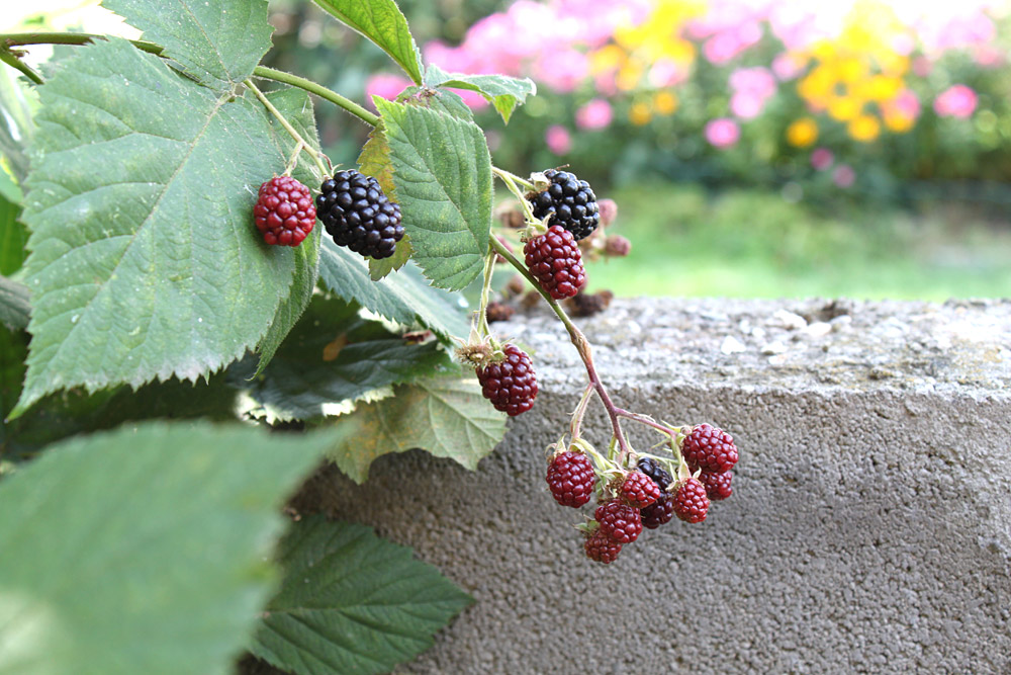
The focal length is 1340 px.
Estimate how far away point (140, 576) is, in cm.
19.4
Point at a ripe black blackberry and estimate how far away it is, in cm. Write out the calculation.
Location: (359, 215)
Edge pixels: (326, 180), (393, 251)
Size in pixels = √((393 - 326)² + (251 - 180)²) = 98 px
Real size ≈ 2.1 cm
Depth = focal length × real size / size in pixels = 1340 × 2.1 / 98 = 28.7 cm
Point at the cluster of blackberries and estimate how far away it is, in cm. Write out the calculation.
Location: (643, 491)
Edge pixels: (562, 505), (736, 460)
Size in pixels = √((736 - 562)² + (505 - 460)²) = 180 px
Real size ≈ 4.0 cm
Depth = focal length × real size / size in pixels = 1340 × 4.0 / 180 = 29.8 cm
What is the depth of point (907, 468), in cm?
35.6
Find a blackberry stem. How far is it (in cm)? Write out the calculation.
Location: (578, 346)
Edge pixels: (493, 237), (631, 449)
Size in pixels = √((631 - 493)² + (449 - 237)²) = 253 px
Real size ≈ 5.7 cm
Depth = focal length × real size / size in pixels = 1340 × 5.7 / 253 = 30.2 cm
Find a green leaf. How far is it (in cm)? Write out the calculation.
Location: (147, 225)
Edge pixels: (134, 386), (153, 58)
Size in pixels = √((153 - 134)² + (386 - 58)²) = 329 px
Real size ≈ 6.9 cm
Depth = focal length × real size / size in pixels = 1340 × 6.9 / 329 = 28.1 cm
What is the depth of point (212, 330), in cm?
28.3
